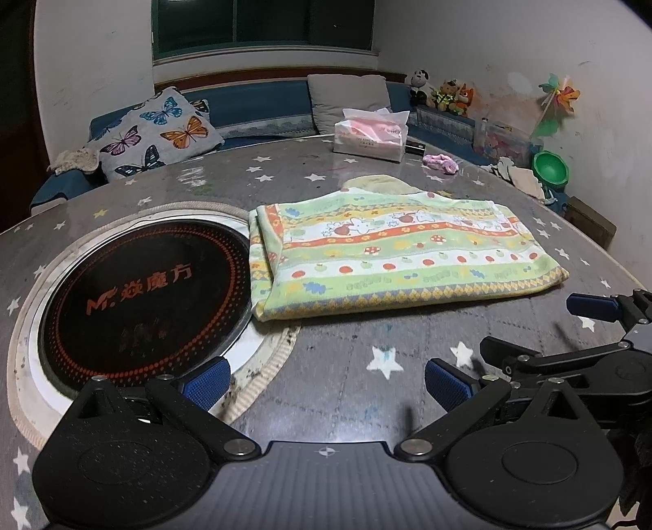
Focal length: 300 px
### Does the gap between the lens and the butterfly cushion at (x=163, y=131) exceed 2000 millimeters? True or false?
false

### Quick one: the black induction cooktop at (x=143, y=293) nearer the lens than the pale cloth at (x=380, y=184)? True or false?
true

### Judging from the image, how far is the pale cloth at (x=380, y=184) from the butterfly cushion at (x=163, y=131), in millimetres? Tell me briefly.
Close to 1355 millimeters.

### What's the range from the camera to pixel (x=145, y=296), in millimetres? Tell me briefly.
It's roughly 233 millimeters from the lens.

